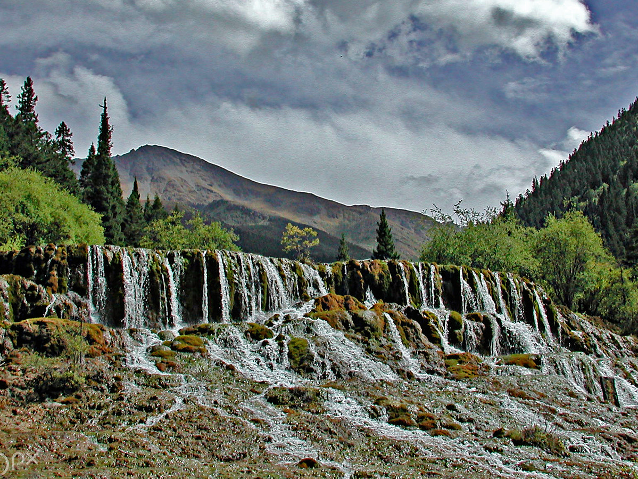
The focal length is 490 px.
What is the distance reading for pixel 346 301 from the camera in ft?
110

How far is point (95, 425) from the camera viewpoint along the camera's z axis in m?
14.8

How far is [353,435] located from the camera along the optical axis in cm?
1563

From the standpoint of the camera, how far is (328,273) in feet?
128

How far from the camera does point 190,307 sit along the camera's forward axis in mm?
31505

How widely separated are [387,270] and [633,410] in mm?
20690

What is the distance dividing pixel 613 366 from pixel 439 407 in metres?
17.1

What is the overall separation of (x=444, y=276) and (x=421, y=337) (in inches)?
524

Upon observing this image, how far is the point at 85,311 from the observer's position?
89.9ft

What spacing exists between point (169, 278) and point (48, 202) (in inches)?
702

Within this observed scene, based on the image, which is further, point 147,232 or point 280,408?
point 147,232

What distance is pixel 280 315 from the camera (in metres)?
30.9

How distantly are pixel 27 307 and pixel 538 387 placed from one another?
82.4ft

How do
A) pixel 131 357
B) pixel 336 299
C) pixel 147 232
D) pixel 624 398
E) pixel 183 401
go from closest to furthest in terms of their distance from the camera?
pixel 183 401 < pixel 131 357 < pixel 624 398 < pixel 336 299 < pixel 147 232

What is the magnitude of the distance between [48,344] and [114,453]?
1016cm

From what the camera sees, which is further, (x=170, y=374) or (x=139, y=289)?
(x=139, y=289)

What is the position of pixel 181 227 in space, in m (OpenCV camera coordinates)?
(-21.97, -1.94, 79.45)

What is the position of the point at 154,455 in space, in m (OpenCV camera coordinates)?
(-4.13, 5.41, 12.73)

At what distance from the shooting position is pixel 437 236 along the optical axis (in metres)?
66.3

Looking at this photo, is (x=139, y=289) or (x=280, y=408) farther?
(x=139, y=289)

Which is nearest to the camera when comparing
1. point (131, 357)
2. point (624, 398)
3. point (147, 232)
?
point (131, 357)

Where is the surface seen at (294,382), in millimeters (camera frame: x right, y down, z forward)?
(-1051, 6239, 21930)

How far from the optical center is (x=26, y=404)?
1619 cm
